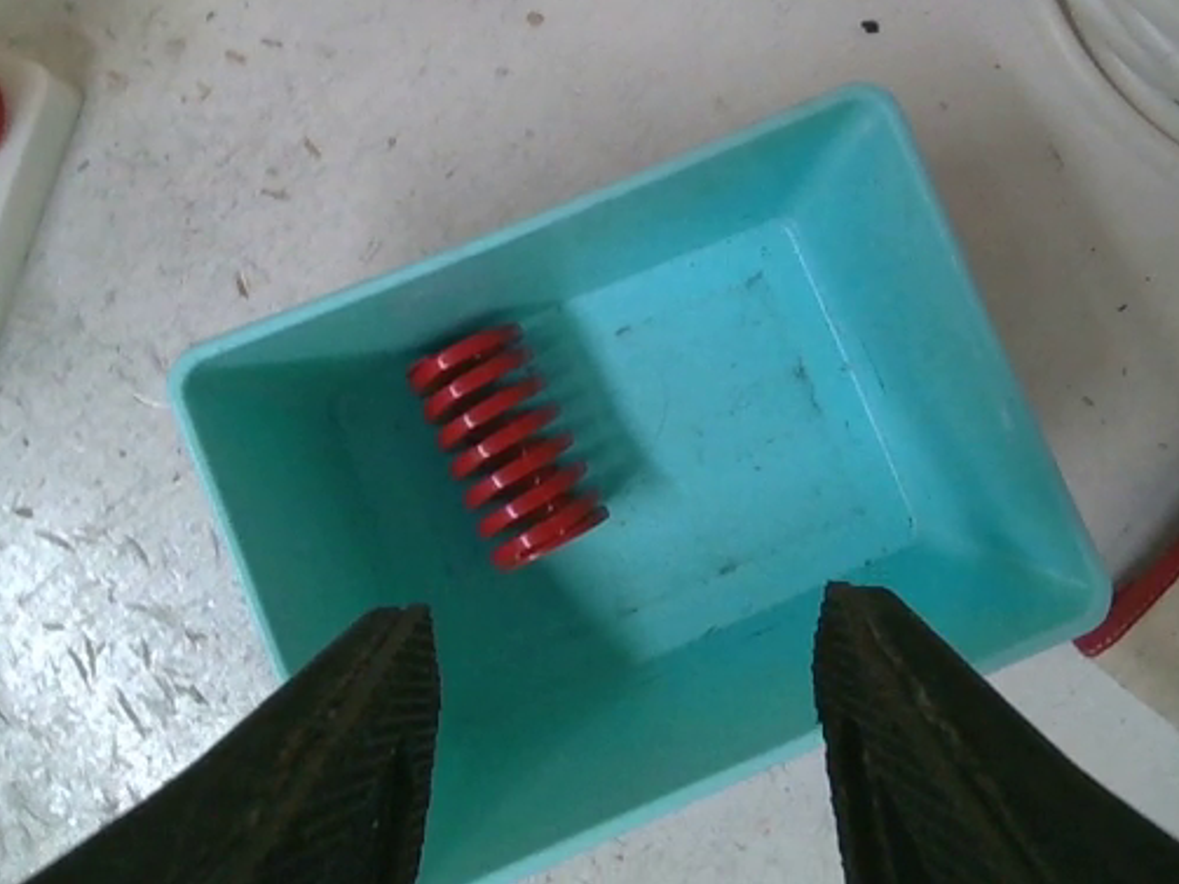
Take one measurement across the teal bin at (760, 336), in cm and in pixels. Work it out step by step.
Real size ≈ 14.0 cm
Opposite edges: (272, 650), (992, 335)
Size in pixels = √((992 - 272)² + (650 - 335)²) = 786 px
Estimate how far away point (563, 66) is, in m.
0.241
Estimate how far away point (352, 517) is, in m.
0.215
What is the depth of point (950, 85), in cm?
24.3
